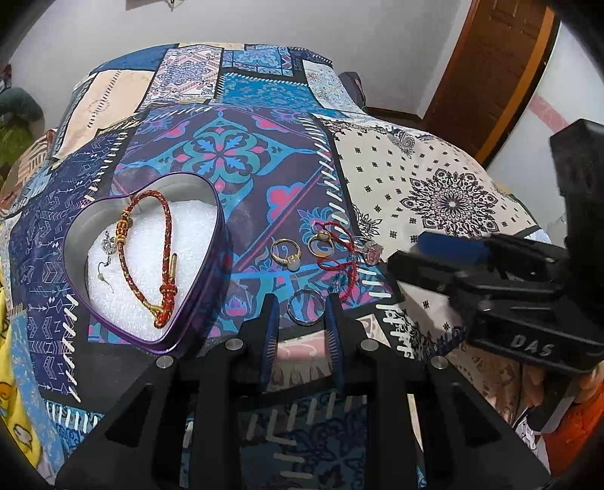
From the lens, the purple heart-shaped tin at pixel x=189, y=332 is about 8.9 cm away.
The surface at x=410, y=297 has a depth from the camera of 15.0 cm.
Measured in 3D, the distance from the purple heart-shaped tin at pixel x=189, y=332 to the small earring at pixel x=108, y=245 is 7.0 cm.
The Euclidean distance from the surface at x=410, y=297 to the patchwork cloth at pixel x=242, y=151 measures 17.2 cm.
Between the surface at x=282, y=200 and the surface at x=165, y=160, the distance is 10.3 cm.
